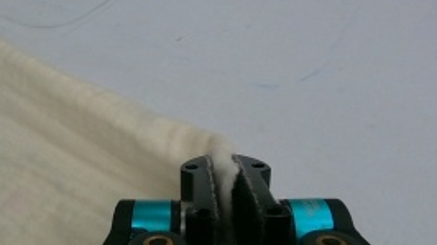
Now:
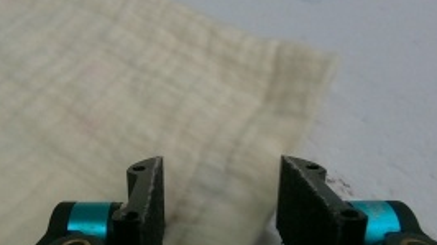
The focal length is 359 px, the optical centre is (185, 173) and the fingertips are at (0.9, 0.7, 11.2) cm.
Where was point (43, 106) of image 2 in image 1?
out of view
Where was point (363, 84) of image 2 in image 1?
[320, 178]
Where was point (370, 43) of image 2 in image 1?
[326, 130]
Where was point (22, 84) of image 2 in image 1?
out of view
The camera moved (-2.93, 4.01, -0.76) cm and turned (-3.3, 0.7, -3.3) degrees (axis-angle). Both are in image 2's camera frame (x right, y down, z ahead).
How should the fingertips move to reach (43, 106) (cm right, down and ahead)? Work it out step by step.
In image 1: out of view, so can't triangulate
Estimated depth ≈ 13.5 cm
Right of the camera = (x − centre x) × depth ÷ focal length = (43 − 185) × 13.5 ÷ 359 = -5.3 cm
Down from the camera = (y − centre y) × depth ÷ focal length = (106 − 173) × 13.5 ÷ 359 = -2.5 cm
Offset = (right, down, depth) − fingertips = (-5.3, -2.5, 13.5) − (0.9, 0.7, 11.2) = (-6.2, -3.2, 2.3) cm
Between the fingers? no
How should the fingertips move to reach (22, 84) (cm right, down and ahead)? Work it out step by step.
In image 1: out of view, so can't triangulate
Estimated depth ≈ 14.0 cm
Right of the camera = (x − centre x) × depth ÷ focal length = (22 − 185) × 14.0 ÷ 359 = -6.4 cm
Down from the camera = (y − centre y) × depth ÷ focal length = (84 − 173) × 14.0 ÷ 359 = -3.5 cm
Offset = (right, down, depth) − fingertips = (-6.4, -3.5, 14.0) − (0.9, 0.7, 11.2) = (-7.3, -4.2, 2.8) cm
Between the fingers? no
